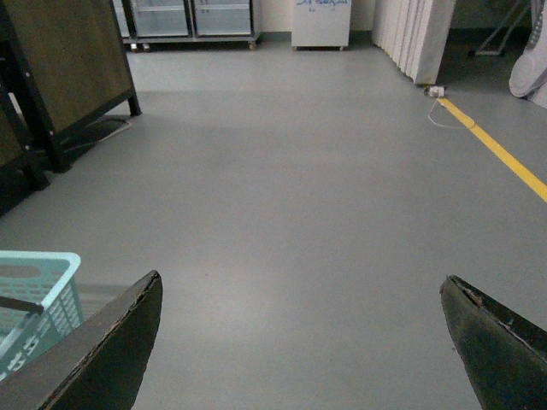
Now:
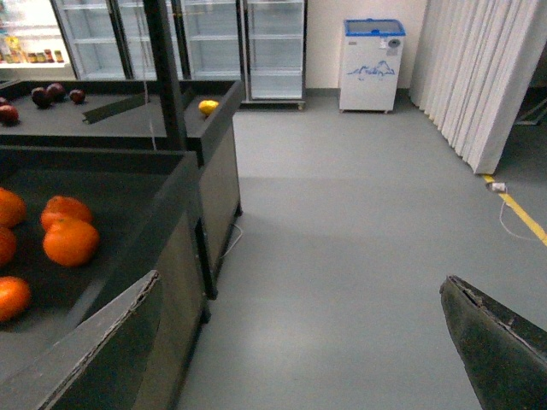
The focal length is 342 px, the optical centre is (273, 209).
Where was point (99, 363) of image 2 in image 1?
on the gripper
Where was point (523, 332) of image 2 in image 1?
on the gripper
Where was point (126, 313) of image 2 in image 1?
on the gripper
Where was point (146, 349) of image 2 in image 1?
on the gripper
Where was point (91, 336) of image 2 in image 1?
on the gripper
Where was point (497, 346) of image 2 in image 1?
on the gripper
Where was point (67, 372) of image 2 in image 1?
on the gripper
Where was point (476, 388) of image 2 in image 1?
on the gripper
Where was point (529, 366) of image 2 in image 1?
on the gripper
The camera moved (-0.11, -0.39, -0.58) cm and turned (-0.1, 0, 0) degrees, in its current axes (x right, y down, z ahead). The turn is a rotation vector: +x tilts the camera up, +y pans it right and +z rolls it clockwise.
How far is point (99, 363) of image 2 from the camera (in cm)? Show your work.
In image 1: it moves with the camera, so can't triangulate
Estimated depth ~ 7.0 cm
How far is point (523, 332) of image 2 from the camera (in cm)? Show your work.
In image 1: it moves with the camera, so can't triangulate
Estimated depth ~ 7.4 cm
